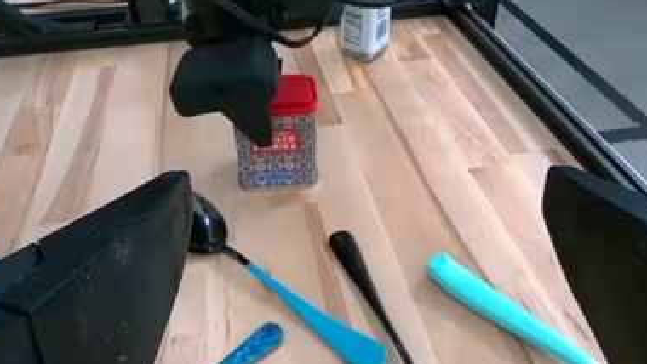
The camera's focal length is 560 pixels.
Which of the blue-handled spoon located at (360, 349) or the lid located at (295, 94) survives longer if the picture is cropped upward from its bottom?
A: the lid
B: the blue-handled spoon

A

In image coordinates where y increases downward, which object has the smaller y value: the blue-handled spoon located at (360, 349) or the lid located at (295, 94)?
A: the lid
B: the blue-handled spoon

A

